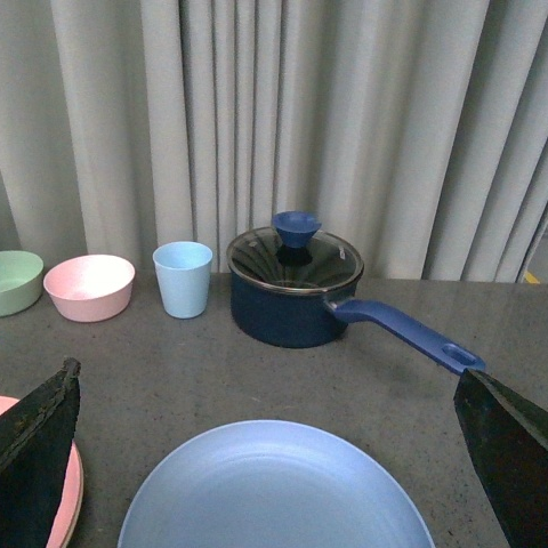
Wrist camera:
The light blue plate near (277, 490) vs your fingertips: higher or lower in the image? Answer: lower
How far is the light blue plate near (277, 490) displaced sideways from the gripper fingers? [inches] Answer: 1.4 inches right
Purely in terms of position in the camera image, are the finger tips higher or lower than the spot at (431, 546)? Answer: higher
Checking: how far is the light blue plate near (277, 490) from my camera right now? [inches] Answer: 14.8 inches
